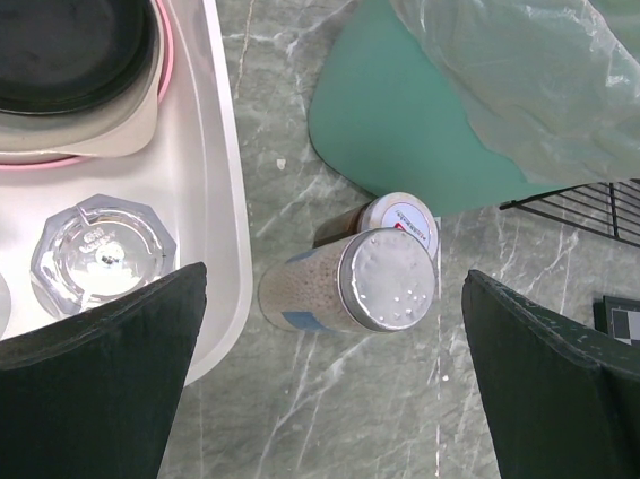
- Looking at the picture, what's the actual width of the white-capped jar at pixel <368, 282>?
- 2.2 in.
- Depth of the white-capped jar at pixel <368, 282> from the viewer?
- 9.2 in.
